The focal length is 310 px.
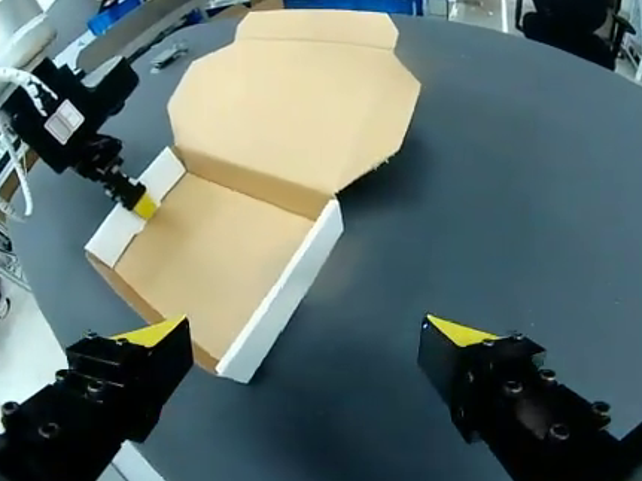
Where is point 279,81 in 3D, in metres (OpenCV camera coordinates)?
(-0.037, -0.145, 0.258)

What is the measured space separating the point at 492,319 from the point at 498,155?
15.6 centimetres

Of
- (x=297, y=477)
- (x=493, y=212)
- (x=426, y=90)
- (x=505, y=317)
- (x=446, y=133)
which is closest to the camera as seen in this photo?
(x=297, y=477)

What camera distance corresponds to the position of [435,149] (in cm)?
27.1

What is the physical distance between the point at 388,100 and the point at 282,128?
0.089m

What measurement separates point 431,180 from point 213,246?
198 millimetres

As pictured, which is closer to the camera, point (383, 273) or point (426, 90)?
point (383, 273)

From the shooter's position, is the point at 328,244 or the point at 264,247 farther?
the point at 264,247

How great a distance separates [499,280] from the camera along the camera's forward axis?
0.201m

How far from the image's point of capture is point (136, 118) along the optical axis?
0.432 meters

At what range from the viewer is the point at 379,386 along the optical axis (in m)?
0.184

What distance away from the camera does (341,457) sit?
16.3 centimetres

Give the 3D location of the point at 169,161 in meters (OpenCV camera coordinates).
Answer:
(-0.168, -0.085, 0.309)

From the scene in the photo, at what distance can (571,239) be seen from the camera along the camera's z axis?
19.9 cm

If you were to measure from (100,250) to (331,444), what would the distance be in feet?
0.908

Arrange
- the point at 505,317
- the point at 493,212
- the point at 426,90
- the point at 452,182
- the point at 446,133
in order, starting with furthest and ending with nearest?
1. the point at 426,90
2. the point at 446,133
3. the point at 452,182
4. the point at 493,212
5. the point at 505,317

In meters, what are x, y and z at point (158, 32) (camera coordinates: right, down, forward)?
(-1.095, -1.391, 1.562)

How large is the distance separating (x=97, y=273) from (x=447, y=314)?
13.24 inches

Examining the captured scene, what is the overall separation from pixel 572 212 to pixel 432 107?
0.597 ft

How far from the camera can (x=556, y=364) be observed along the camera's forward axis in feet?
0.522

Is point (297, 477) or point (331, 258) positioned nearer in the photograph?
point (297, 477)

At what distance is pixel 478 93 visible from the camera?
30.2cm

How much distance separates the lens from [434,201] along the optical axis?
0.802ft
